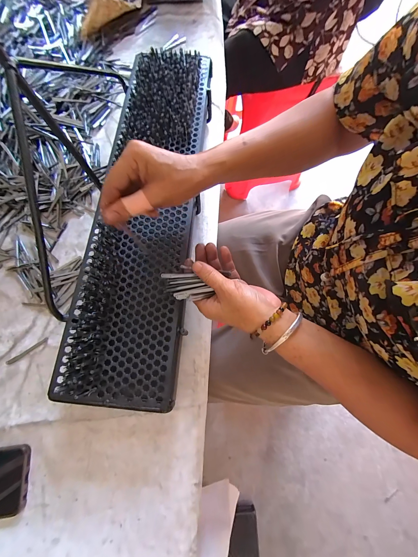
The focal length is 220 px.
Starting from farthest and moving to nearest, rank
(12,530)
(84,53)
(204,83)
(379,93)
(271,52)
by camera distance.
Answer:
(271,52) > (84,53) > (204,83) > (12,530) > (379,93)

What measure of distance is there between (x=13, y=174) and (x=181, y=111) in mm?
340

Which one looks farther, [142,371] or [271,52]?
[271,52]

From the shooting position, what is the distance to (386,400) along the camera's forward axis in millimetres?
221

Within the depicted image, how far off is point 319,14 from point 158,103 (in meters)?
0.512

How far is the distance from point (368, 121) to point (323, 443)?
100.7cm

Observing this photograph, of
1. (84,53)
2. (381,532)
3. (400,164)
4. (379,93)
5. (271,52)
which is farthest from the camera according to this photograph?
(381,532)

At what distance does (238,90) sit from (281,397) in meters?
0.801

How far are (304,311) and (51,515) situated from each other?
44.8 centimetres

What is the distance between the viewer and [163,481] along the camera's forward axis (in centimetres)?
28.9

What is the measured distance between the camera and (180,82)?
384 mm

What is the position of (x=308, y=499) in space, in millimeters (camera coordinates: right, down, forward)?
(346, 764, 763)

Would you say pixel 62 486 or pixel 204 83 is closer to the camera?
pixel 62 486

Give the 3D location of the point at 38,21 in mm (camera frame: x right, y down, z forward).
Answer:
(-378, -570, 489)

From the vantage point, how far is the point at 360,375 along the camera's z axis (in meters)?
0.229

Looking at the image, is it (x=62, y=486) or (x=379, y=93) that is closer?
(x=379, y=93)

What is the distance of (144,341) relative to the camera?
278mm

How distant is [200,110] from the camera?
38.2 cm

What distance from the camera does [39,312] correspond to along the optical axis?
0.356 metres

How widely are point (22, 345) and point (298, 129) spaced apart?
1.640 ft

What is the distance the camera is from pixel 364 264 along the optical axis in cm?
22.3

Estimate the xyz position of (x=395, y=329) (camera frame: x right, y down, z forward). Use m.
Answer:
(0.164, 0.045, 0.194)

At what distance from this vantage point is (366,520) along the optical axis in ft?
2.439
